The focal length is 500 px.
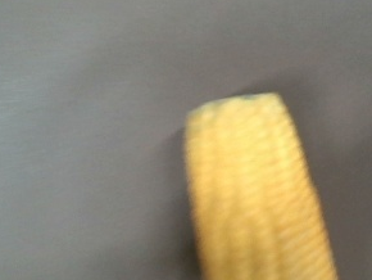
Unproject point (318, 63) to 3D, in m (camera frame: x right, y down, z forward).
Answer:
(0.055, -0.032, 0.201)

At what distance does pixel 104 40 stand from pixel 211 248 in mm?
91

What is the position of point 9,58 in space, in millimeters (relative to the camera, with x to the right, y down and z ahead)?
(-67, -31, 204)

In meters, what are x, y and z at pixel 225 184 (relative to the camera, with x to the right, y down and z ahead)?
(0.014, 0.016, 0.174)

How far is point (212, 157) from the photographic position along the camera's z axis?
0.580 ft

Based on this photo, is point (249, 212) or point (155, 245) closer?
point (249, 212)

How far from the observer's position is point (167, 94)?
0.204 metres

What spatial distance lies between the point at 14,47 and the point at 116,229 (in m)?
0.081

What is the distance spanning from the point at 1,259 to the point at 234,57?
126mm

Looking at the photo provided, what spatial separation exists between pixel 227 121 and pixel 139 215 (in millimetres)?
61

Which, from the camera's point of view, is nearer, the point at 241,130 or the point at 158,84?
the point at 241,130

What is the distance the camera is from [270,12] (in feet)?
0.653

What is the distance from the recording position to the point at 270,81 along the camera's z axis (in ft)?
0.664

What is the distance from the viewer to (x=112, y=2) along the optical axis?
20.1 cm

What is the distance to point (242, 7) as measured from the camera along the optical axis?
19.9 centimetres

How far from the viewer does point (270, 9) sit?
19.9 cm

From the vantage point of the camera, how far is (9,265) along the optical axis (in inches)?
8.41

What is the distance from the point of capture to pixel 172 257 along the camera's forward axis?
0.212 metres

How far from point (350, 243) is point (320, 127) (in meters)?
0.053

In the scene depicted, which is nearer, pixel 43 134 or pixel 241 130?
pixel 241 130

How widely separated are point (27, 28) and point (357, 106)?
0.134 meters
